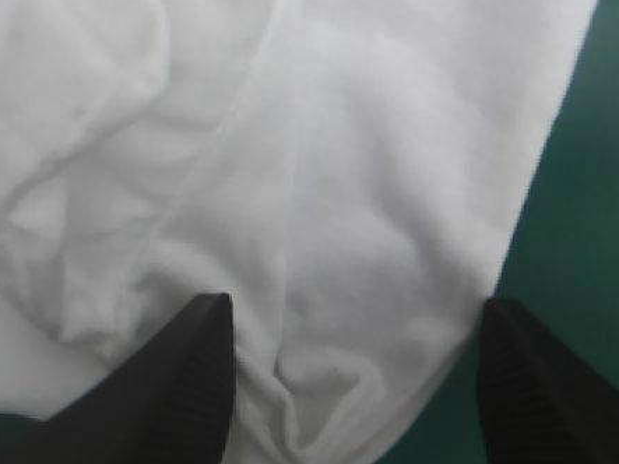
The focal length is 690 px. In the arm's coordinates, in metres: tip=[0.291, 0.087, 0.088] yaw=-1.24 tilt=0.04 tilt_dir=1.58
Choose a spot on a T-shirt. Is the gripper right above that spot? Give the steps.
T-shirt: at (323, 406)
Where the gripper would land: (358, 324)
Error right in the image ~ -0.006 m
Error up in the image ~ -0.017 m
Image right, in the arm's axes = (cos(yaw), sin(yaw)) = (cos(-1.24), sin(-1.24)) = (0.325, -0.946)
Image up, in the arm's axes = (-sin(yaw), cos(yaw)) = (0.946, 0.325)
Move = error right * image right + error up * image up = -0.006 * (0.325, -0.946) + (-0.017) * (0.946, 0.325) = (-0.018, 0.000) m
Goal = tip + move = (0.291, 0.087) + (-0.018, 0.000) = (0.273, 0.087) m
Distance to move = sqrt((-0.018)**2 + 0.000**2) = 0.018 m
Lined up (within 0.02 m)? 0.018 < 0.02, so yes
